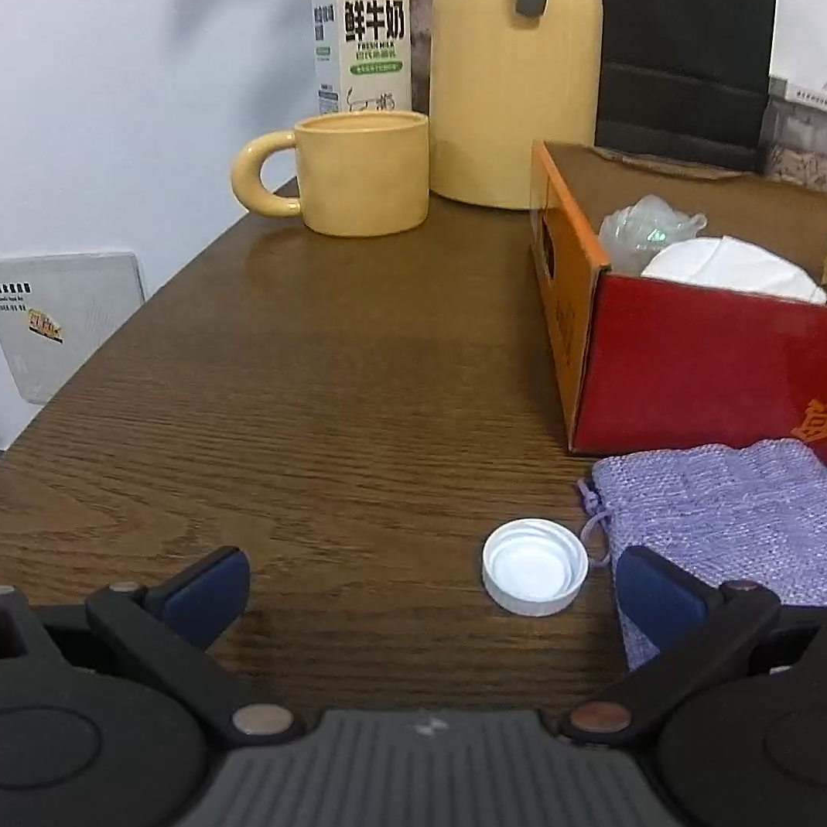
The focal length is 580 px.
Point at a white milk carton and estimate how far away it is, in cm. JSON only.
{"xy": [364, 35], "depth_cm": 43.5}
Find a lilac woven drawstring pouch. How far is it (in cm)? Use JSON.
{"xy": [739, 519], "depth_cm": 16.3}
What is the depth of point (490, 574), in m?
0.16
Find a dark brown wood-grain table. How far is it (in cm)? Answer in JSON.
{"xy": [322, 395], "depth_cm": 23.9}
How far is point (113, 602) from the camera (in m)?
0.08
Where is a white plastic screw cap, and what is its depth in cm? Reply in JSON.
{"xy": [534, 567], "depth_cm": 16.0}
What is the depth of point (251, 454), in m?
0.21
